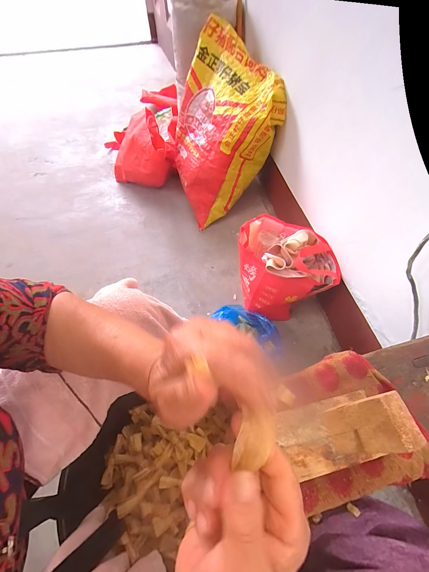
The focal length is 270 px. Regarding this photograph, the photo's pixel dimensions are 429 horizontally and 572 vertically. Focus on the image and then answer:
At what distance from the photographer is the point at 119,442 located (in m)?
0.492

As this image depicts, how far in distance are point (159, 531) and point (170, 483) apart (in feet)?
0.202

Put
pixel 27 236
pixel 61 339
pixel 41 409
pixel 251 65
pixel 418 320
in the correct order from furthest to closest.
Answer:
1. pixel 27 236
2. pixel 251 65
3. pixel 418 320
4. pixel 41 409
5. pixel 61 339

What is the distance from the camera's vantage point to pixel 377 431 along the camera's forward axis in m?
0.240

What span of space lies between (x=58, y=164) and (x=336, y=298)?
1529mm

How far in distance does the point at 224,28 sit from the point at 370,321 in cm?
109.2

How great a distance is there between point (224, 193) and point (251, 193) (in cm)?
14.8

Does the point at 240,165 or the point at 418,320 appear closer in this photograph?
the point at 418,320

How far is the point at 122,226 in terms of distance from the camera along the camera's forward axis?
112.7 centimetres

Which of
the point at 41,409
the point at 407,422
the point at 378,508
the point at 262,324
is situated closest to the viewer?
the point at 407,422

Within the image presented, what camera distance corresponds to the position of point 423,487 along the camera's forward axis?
2.044 ft

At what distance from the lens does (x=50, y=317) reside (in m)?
0.287

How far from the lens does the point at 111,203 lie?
4.015ft

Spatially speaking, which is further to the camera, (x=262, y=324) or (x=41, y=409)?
(x=262, y=324)

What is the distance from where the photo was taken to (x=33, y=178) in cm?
136.8

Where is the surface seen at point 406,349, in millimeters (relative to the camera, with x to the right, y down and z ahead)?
(281, 93, 392)

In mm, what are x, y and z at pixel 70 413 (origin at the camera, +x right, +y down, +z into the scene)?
(-195, 174, 363)

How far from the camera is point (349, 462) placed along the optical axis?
30.7cm

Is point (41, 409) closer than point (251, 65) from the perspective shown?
Yes

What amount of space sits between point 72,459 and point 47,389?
0.111 metres

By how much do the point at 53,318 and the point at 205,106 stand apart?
1.028m

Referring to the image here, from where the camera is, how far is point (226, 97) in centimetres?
96.3

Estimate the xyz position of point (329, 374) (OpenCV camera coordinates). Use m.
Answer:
(0.158, 0.123, 0.368)
